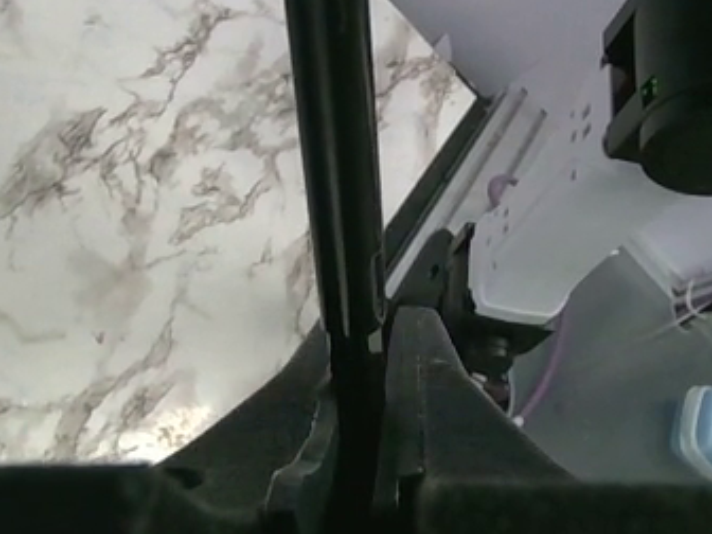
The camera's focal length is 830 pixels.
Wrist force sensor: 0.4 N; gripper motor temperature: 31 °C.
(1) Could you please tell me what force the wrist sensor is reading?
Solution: It reads 0.4 N.
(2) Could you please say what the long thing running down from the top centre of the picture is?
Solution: It is a long, black, glossy, rod-like object that reaches down to the dark gripper.
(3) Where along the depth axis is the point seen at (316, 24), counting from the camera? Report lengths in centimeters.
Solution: 7.5 cm
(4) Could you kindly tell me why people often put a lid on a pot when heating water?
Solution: A lid keeps heat and steam in, so the water comes to the boil faster.
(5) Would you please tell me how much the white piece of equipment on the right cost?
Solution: I'm sorry, but I can't tell its price from a photo.
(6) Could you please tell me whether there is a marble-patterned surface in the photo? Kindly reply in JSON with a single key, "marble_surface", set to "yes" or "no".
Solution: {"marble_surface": "yes"}
